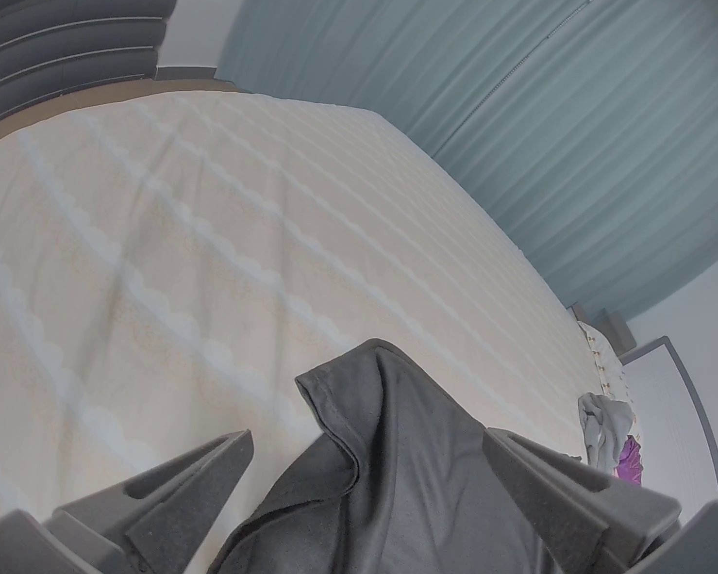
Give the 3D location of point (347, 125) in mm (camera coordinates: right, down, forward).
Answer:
(-33, -437, 623)

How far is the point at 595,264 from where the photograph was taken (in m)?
1.142

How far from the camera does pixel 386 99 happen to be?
1.173 metres

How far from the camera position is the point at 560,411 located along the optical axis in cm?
38.5

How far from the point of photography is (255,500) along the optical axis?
106mm

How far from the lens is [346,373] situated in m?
0.182

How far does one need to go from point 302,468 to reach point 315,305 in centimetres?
12.8

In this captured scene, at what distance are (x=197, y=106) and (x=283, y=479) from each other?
1.564 ft

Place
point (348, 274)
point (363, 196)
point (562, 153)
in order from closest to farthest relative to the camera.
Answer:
point (348, 274)
point (363, 196)
point (562, 153)

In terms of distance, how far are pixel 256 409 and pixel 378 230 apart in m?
0.278

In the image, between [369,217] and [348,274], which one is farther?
[369,217]

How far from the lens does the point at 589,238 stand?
1096 mm

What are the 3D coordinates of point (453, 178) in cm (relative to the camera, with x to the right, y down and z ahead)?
(50.5, -59.7, 126.6)

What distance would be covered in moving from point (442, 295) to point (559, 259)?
1.393 meters

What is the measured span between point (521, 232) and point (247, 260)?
1485mm

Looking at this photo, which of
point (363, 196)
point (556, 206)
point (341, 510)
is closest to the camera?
point (341, 510)

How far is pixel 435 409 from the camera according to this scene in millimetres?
212

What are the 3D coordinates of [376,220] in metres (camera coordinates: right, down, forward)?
(0.025, -0.098, 0.365)

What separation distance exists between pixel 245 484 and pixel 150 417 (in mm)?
66

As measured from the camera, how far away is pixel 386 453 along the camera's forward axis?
15.7 cm

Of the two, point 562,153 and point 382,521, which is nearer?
point 382,521

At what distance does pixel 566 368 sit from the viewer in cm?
54.3

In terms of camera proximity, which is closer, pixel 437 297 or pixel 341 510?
pixel 341 510
